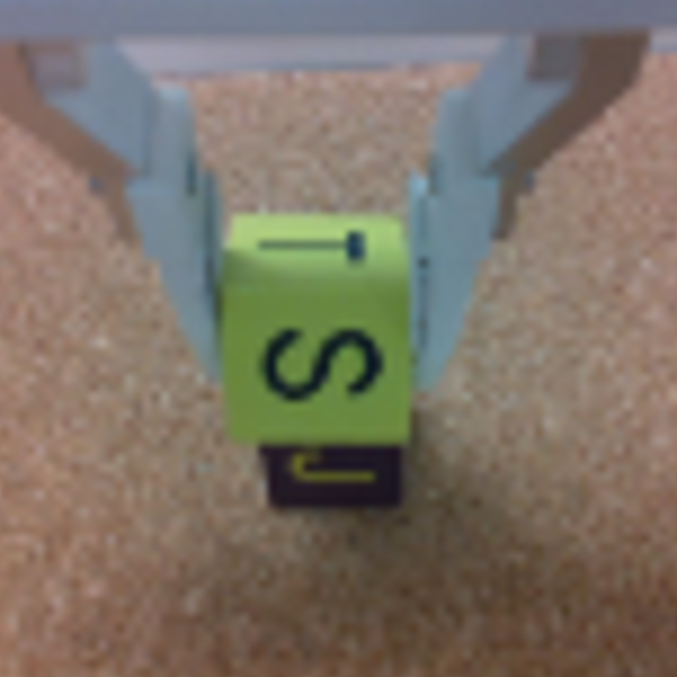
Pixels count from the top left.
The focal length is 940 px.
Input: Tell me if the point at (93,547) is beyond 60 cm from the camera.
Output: no
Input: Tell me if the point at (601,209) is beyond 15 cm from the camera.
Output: yes
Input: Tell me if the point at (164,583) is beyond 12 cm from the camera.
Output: yes
